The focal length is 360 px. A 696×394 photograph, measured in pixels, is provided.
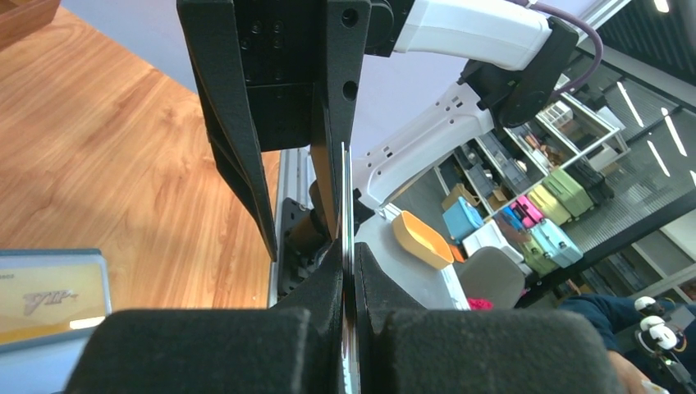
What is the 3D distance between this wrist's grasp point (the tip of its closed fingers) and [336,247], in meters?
0.022

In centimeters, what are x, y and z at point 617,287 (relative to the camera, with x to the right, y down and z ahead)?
(288.5, 95.3, 383.8)

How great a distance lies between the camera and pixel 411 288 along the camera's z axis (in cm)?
74.5

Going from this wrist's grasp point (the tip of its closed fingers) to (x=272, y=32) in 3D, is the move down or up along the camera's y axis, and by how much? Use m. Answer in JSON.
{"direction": "up", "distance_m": 0.097}

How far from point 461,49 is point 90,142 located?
1.390 ft

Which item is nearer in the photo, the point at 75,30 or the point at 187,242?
the point at 187,242

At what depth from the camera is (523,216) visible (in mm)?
4000

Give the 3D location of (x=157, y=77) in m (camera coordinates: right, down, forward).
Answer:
(-0.327, -0.205, 0.586)

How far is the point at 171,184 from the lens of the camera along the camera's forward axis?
45.9 centimetres

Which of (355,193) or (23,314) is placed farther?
(355,193)

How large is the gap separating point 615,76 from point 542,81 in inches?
204.33

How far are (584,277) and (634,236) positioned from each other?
0.684 meters

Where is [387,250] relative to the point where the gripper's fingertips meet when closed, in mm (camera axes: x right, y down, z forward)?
(74, 90, 624)

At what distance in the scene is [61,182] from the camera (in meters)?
0.355

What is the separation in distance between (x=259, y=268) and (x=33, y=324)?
0.246 meters

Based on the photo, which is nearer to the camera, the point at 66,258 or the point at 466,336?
the point at 466,336

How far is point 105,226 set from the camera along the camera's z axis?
36.0 centimetres

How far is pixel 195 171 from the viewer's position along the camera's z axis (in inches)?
19.99

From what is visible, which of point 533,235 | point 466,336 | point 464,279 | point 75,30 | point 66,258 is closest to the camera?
point 466,336

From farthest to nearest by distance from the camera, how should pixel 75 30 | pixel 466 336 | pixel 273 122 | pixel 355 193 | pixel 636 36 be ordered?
pixel 636 36 → pixel 75 30 → pixel 355 193 → pixel 273 122 → pixel 466 336

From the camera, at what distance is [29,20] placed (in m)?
0.428

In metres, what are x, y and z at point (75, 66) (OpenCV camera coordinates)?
(-0.373, -0.180, 0.468)

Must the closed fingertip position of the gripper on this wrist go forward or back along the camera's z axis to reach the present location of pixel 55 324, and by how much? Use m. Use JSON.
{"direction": "forward", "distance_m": 0.117}

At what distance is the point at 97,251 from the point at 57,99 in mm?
223

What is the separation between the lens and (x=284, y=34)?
168 mm

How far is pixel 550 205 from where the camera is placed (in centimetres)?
394.6

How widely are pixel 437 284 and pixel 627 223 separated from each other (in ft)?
12.885
